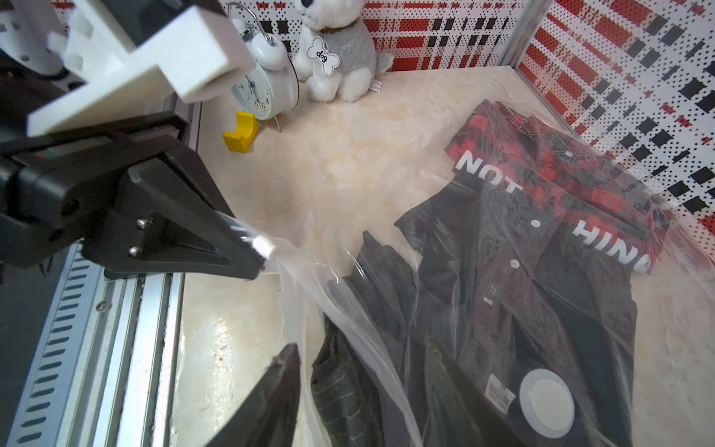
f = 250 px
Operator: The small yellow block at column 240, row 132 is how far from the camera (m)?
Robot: About 0.424 m
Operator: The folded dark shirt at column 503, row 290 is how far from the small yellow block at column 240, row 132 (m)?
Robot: About 0.452 m
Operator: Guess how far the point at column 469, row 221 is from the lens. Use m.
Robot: About 0.365 m
